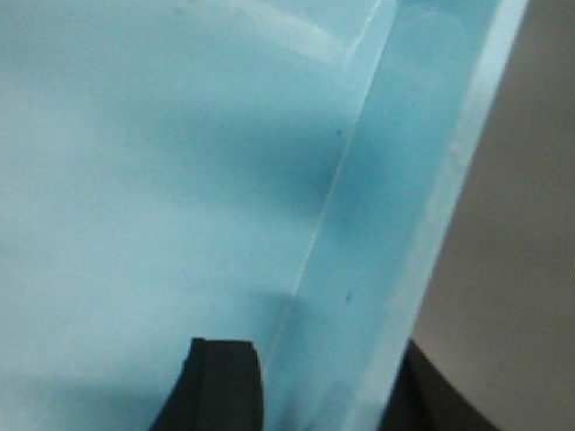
How far does the camera sit from the surface at (254, 188)? -> 19 centimetres
I need the depth offset of the surface at (311, 362) relative to the surface at (350, 391), please. -> 5 centimetres
farther from camera: the surface at (4, 247) or the surface at (450, 77)? -> the surface at (4, 247)
How much distance lies between the surface at (254, 188) and the surface at (311, 362), point to point? -> 7 centimetres
Find the real distance, not the image one, between the surface at (350, 391) and the surface at (302, 258). -> 10 centimetres
